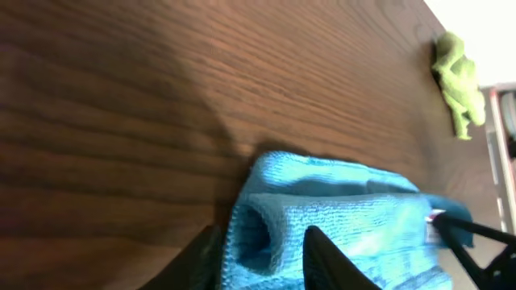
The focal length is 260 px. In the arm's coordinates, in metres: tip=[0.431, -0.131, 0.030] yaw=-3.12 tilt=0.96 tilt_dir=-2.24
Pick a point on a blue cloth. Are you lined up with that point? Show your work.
Blue cloth: at (355, 200)
Where the gripper would land, going straight down: (201, 230)
Offset right in the image: about 0.097 m
Offset up in the image: about 0.017 m
Image right, in the arm's axes = (cos(yaw), sin(yaw)) = (cos(-3.12), sin(-3.12)) = (-1.000, -0.022)
Image up, in the arm's axes = (-sin(yaw), cos(yaw)) = (0.022, -1.000)
Move = offset right * image right + offset up * image up = 0.097 * (-1.000, -0.022) + 0.017 * (0.022, -1.000) = (-0.097, -0.019) m
Target = tip + move = (0.431, -0.131) + (-0.097, -0.019) = (0.334, -0.150) m
Distance to move = sqrt((-0.097)^2 + (-0.019)^2) = 0.099 m
Lined up (within 0.02 m)? 0.099 >= 0.02, so no
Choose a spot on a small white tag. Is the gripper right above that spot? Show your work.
Small white tag: at (432, 238)
Where the gripper would land, going straight down: (201, 230)
Offset right in the image: about 0.262 m
Offset up in the image: about -0.020 m
Image right, in the arm's axes = (cos(yaw), sin(yaw)) = (cos(-3.12), sin(-3.12)) = (-1.000, -0.022)
Image up, in the arm's axes = (-sin(yaw), cos(yaw)) = (0.022, -1.000)
Move = offset right * image right + offset up * image up = 0.262 * (-1.000, -0.022) + (-0.020) * (0.022, -1.000) = (-0.262, 0.014) m
Target = tip + move = (0.431, -0.131) + (-0.262, 0.014) = (0.169, -0.117) m
Distance to move = sqrt((-0.262)^2 + 0.014^2) = 0.262 m
Lined up (within 0.02 m)? 0.262 >= 0.02, so no
